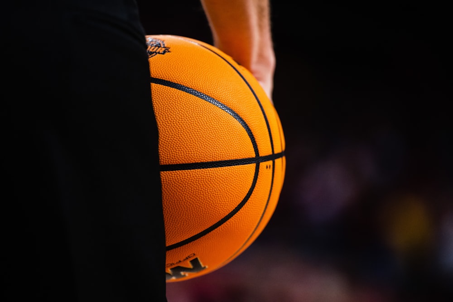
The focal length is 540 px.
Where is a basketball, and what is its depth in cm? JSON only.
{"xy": [213, 154], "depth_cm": 49.9}
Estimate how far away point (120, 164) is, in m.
0.37
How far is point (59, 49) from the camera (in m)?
0.35
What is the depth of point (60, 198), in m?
0.36
